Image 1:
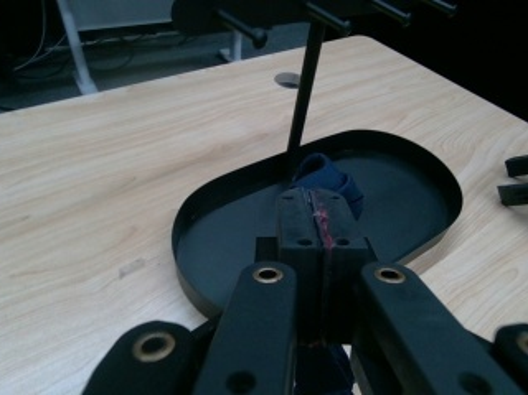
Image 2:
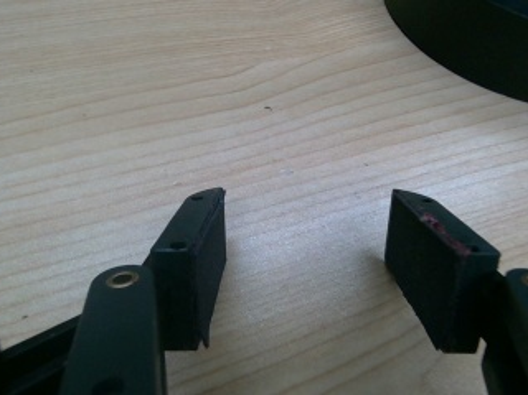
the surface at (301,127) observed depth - 135 mm
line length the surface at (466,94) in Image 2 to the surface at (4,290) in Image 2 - 178 mm
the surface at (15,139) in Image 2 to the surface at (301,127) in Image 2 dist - 105 mm
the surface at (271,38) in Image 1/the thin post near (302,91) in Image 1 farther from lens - the surface at (271,38) in Image 1
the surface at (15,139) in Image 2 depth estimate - 132 mm
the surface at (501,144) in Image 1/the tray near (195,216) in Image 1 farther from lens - the surface at (501,144) in Image 1
